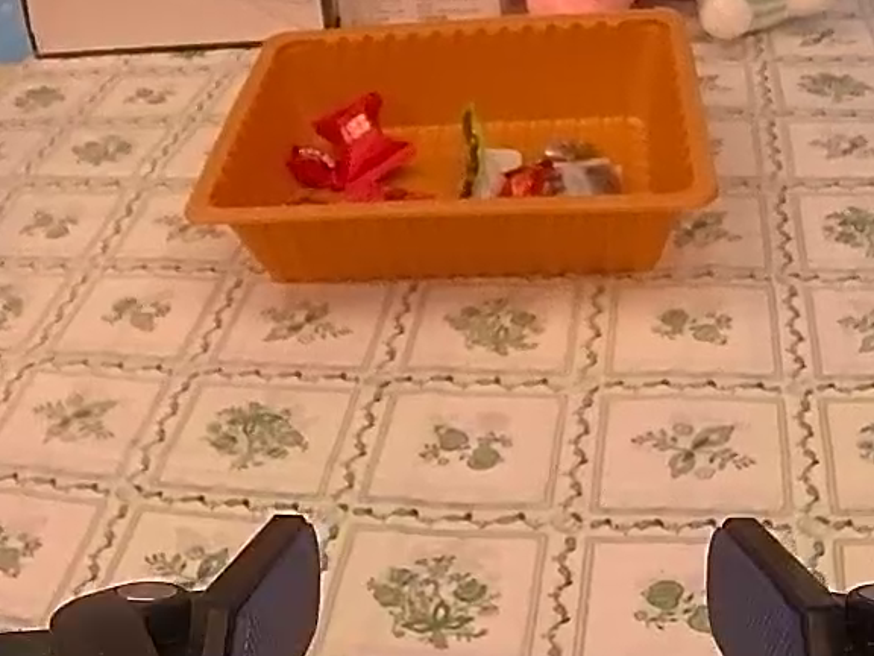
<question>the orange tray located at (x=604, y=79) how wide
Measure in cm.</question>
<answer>27.0 cm</answer>
